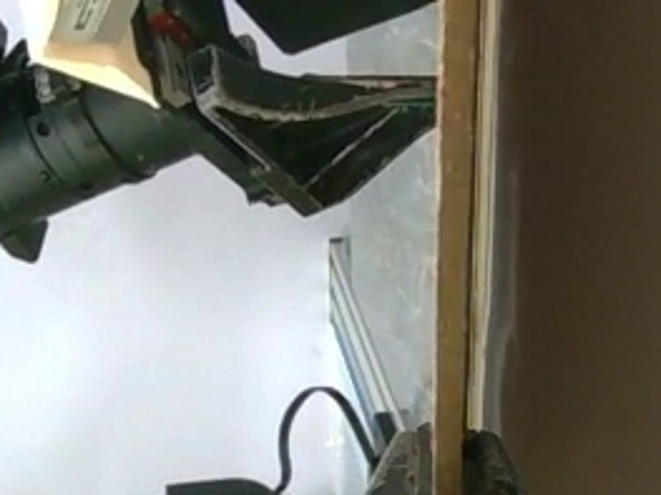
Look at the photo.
foreground pick, pixel (162, 473) vs pixel (106, 154):
pixel (106, 154)
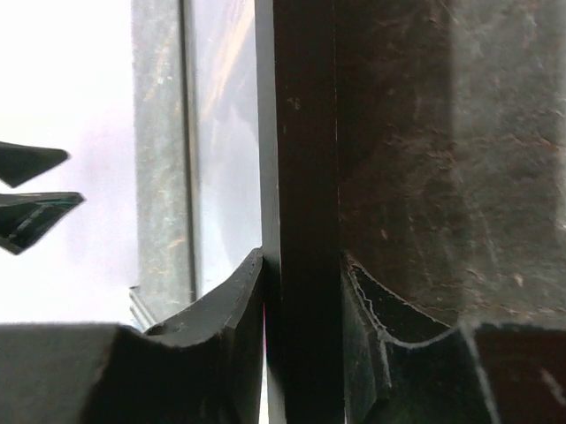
foreground pick, pixel (434, 107) vs pixel (224, 230):
pixel (434, 107)
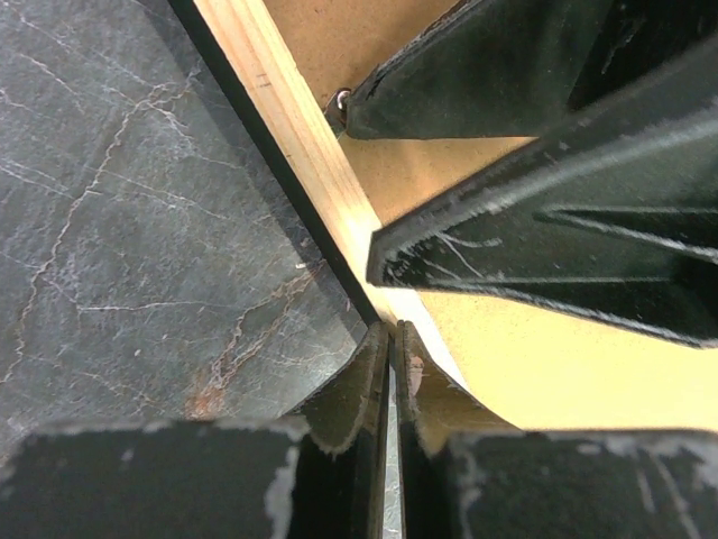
foreground pick, pixel (629, 209) vs pixel (541, 378):
pixel (629, 209)
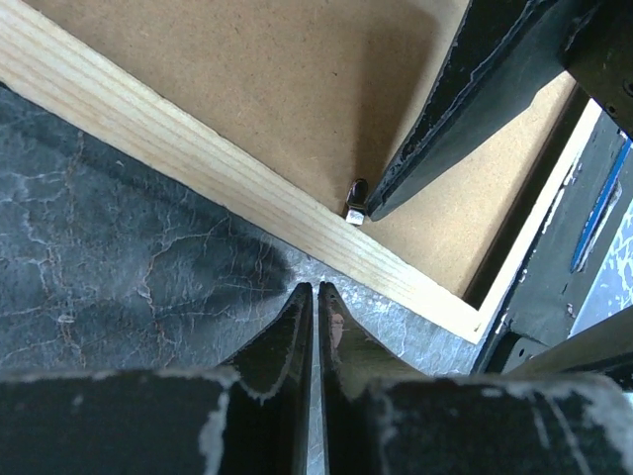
foreground pick, pixel (422, 366) vs pixel (217, 241):
pixel (217, 241)
